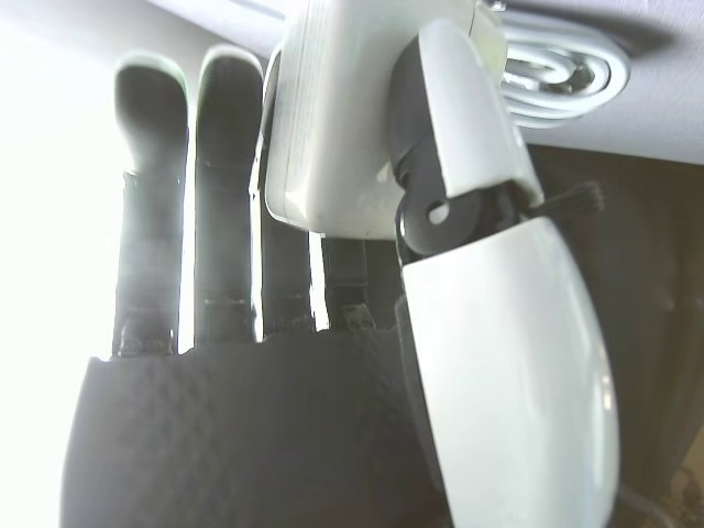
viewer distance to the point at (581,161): 0.543 m
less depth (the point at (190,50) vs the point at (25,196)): The point at (25,196)
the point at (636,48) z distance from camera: 0.200 m
